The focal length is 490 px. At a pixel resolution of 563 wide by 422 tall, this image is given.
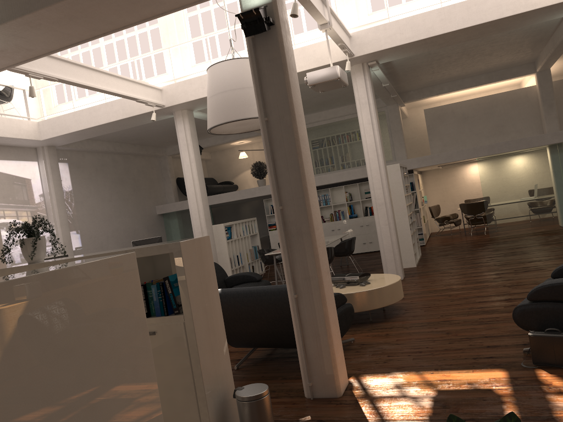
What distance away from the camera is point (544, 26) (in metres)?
11.7

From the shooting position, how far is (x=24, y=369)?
8.62 ft

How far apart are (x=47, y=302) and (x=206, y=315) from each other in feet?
5.97

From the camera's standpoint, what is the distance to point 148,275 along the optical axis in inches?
188

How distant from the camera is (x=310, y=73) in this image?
8.11 m

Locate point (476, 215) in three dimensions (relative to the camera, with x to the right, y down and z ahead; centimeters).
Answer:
(676, 14, 1690)

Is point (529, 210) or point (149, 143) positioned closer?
point (529, 210)

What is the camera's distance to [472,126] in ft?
55.0

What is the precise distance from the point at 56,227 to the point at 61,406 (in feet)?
41.7

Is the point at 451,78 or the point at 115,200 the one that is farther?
the point at 115,200

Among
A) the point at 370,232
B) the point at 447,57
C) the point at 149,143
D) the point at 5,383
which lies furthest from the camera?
the point at 149,143

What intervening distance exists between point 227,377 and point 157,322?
0.90 meters

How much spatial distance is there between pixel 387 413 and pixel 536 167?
1317cm

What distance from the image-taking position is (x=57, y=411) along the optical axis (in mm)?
2784

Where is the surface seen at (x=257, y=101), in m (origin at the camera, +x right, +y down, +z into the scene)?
(-0.26, -1.17, 5.21)

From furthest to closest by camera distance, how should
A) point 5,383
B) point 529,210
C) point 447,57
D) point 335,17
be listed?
1. point 529,210
2. point 447,57
3. point 335,17
4. point 5,383

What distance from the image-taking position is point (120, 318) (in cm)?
339

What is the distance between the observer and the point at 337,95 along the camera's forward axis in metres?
15.6

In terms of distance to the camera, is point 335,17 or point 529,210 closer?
point 335,17

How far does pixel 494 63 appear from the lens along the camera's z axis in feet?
48.4

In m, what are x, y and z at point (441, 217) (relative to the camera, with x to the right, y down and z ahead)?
(6.08, 0.26, 18.56)

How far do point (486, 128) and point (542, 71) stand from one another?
7.82 feet

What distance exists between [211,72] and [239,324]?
4567 millimetres
